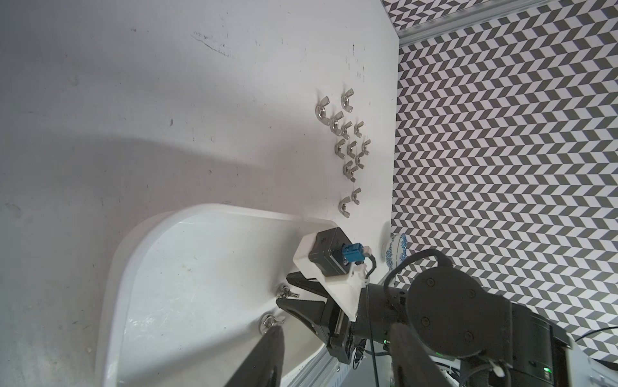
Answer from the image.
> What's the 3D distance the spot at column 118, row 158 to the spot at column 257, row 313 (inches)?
about 8.3 inches
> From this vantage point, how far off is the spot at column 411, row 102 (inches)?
about 28.6 inches
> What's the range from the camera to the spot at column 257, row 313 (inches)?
about 10.8 inches
